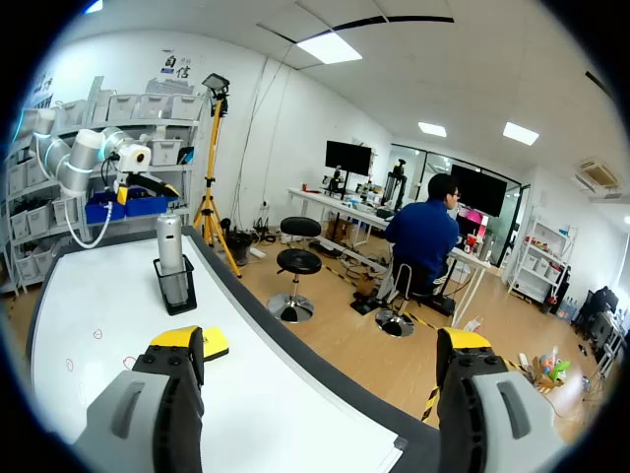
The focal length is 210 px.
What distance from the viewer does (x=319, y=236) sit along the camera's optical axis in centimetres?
287.1

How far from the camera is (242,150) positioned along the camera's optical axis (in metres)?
2.414

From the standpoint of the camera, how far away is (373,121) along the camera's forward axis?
431.6cm

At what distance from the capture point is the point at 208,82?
1158mm

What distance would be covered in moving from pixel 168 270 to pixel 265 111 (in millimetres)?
2819

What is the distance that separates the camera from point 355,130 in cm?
396.6

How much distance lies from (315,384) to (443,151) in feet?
19.766

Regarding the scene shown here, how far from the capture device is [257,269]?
82.03 inches

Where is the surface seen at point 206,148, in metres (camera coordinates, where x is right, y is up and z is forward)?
(-1.358, 1.107, 2.027)

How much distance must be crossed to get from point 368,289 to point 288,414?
1800 mm

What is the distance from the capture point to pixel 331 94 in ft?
10.129

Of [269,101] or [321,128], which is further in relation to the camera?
[321,128]

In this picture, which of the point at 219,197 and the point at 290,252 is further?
the point at 219,197

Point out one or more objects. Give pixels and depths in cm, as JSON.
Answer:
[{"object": "eraser", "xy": [212, 342], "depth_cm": 28.1}]

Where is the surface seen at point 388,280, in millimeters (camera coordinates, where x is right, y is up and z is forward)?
(644, -368, 1870)

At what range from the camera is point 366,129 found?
4.218m

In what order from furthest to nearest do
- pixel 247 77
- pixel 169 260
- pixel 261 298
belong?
pixel 247 77
pixel 261 298
pixel 169 260

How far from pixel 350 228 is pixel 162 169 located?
8.767 feet
